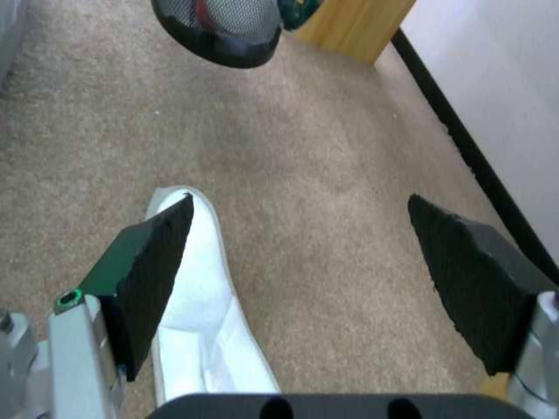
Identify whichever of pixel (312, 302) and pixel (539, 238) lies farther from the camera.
Pixel (539, 238).

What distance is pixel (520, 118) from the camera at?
Approx. 32.5 in.

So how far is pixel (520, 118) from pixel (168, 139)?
Approx. 38.5 in.

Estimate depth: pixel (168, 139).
Approx. 15.2 in.

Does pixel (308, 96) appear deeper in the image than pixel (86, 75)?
Yes.

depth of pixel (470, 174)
Approx. 35.6 in.

